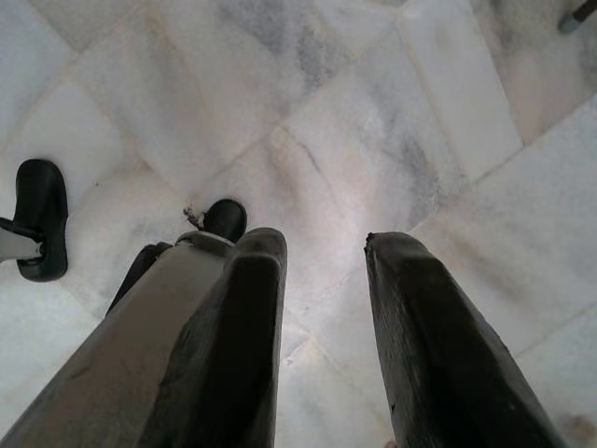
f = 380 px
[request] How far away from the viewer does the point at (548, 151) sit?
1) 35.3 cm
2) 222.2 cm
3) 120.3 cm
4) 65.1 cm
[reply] 4
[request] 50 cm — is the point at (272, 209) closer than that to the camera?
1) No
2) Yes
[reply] 1
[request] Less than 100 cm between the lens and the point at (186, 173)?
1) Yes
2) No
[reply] 1
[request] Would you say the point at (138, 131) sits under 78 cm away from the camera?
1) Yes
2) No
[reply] 1
